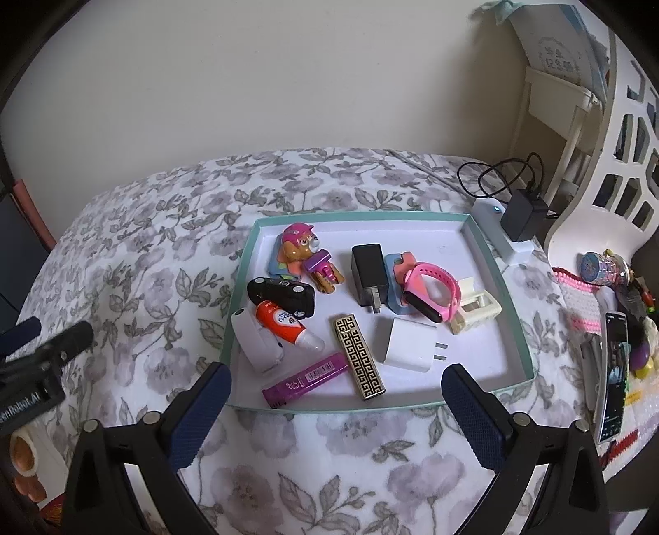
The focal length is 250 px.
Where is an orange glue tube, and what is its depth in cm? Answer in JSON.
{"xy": [271, 315], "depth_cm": 23.5}
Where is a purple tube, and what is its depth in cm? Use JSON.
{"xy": [287, 391], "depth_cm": 20.6}
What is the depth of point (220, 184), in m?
0.436
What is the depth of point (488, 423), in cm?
6.3
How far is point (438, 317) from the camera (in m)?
0.210
